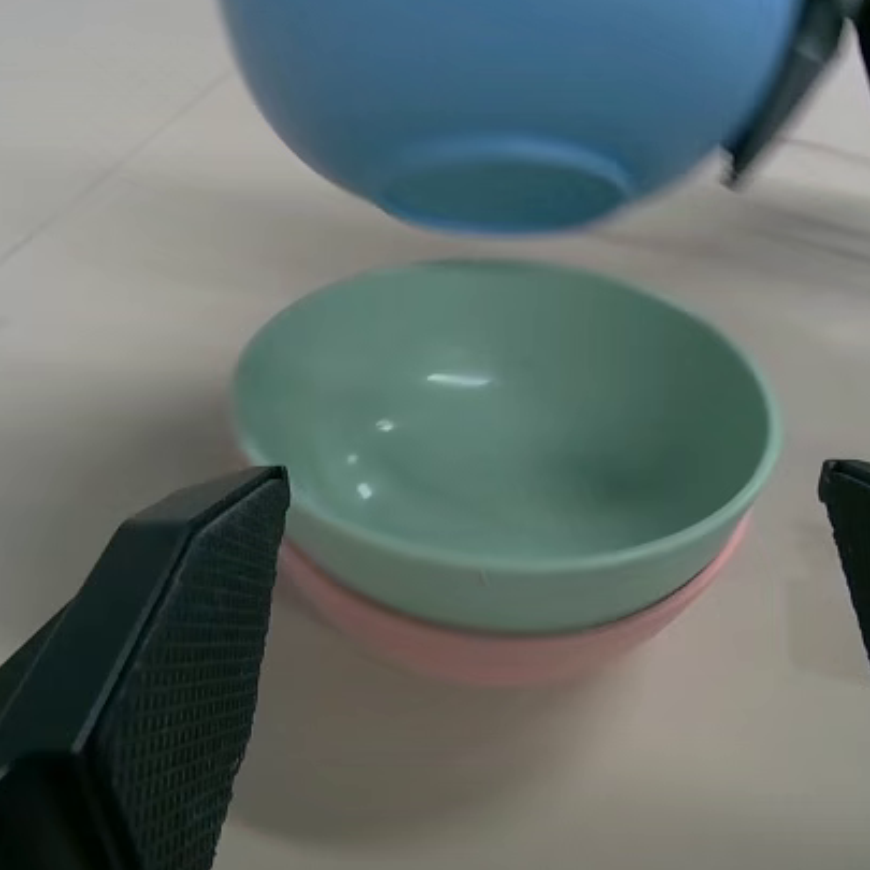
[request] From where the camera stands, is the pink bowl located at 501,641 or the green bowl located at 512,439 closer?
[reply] the pink bowl
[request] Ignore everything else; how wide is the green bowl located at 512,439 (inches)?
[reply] 5.1 in
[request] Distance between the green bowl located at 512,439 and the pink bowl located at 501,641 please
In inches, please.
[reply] 3.9 in
